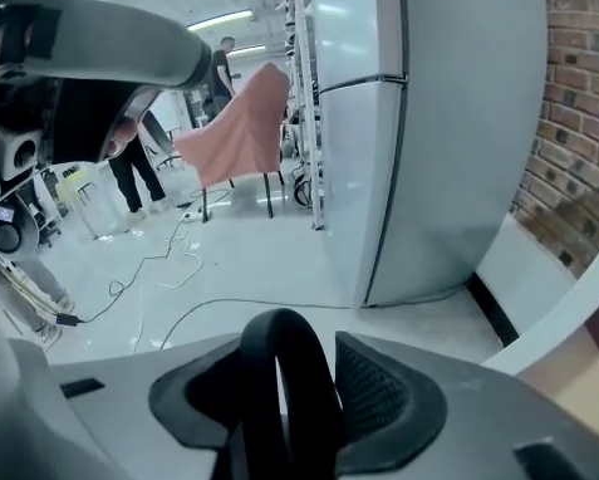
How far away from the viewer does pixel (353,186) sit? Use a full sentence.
The distance between the lens and pixel (353,186) is 48.1 cm.
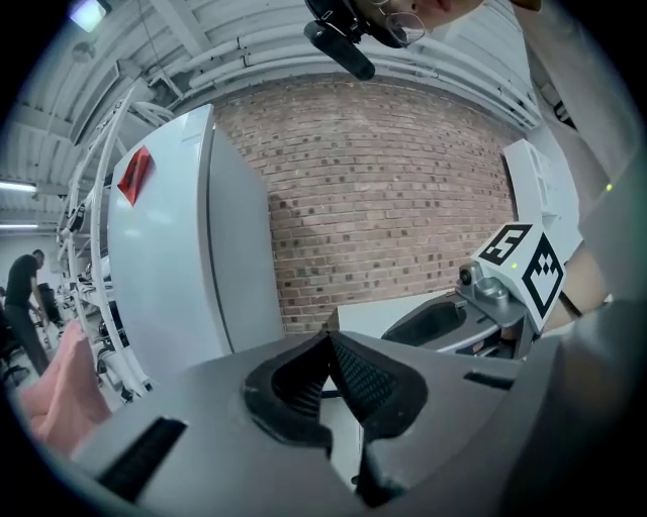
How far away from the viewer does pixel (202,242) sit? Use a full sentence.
The distance between the lens and pixel (202,242) is 28.3 cm.
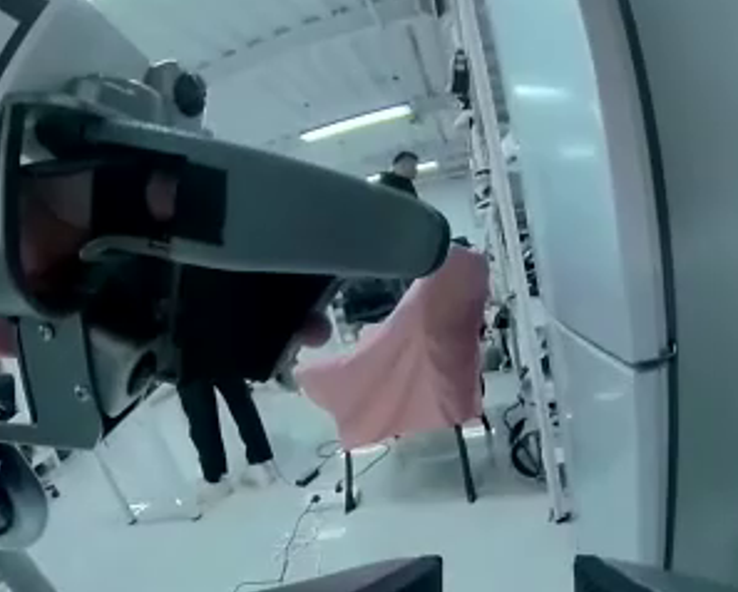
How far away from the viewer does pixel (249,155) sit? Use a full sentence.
The distance between the lens and pixel (249,155) is 10.5 cm.
